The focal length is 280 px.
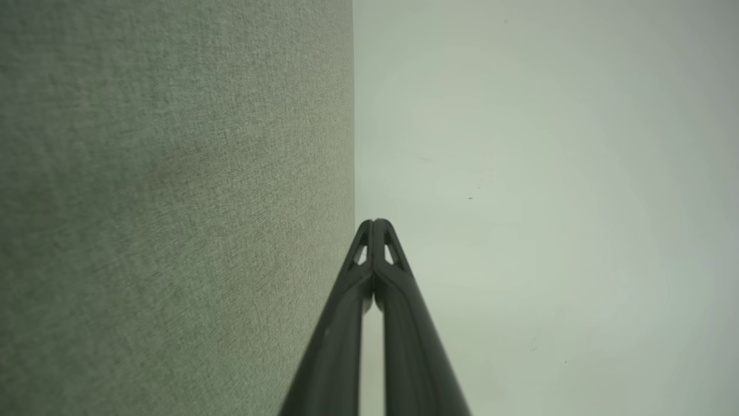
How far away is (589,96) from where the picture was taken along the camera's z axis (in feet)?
1.280
